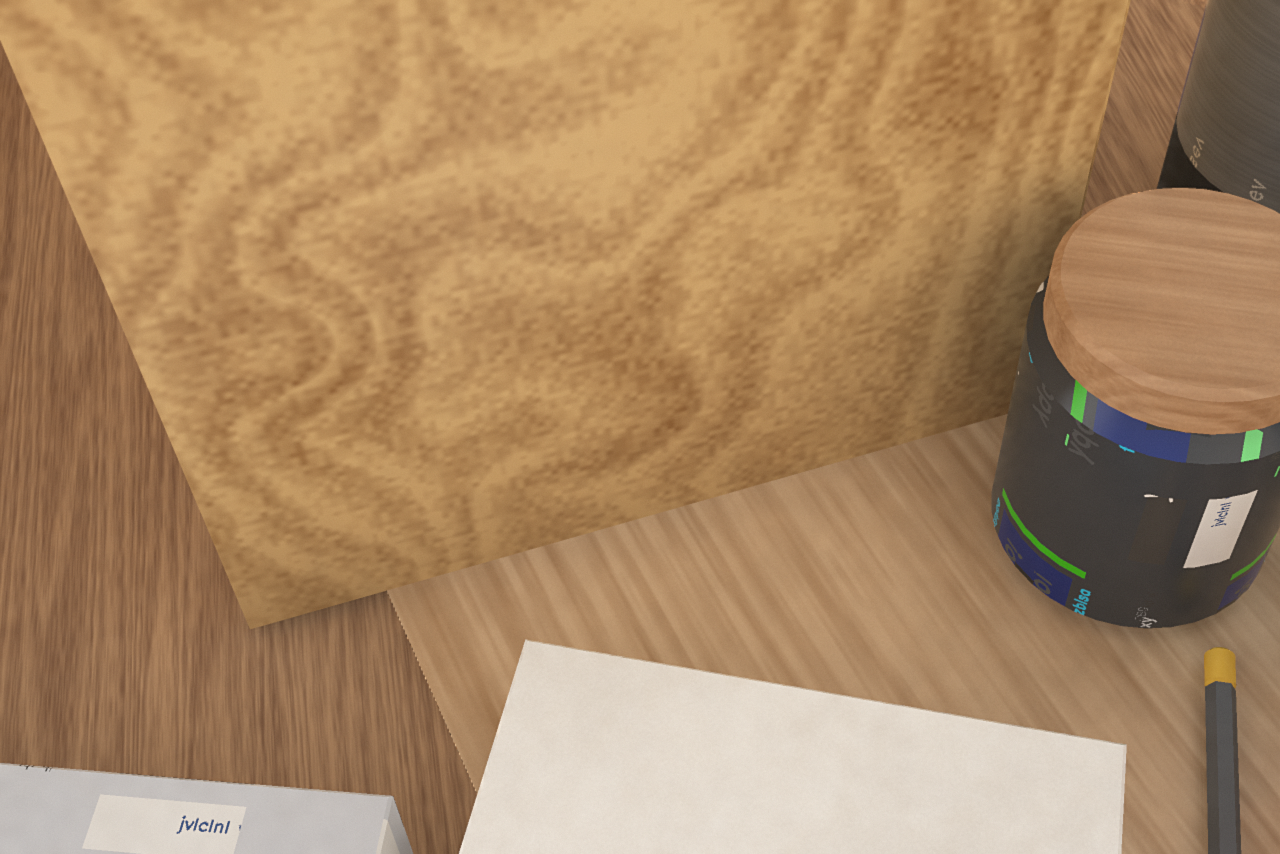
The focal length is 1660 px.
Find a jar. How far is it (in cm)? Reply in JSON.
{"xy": [1148, 411], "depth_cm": 36.2}
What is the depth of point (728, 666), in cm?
42.4
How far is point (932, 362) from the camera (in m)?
0.442
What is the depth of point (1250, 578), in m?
0.419
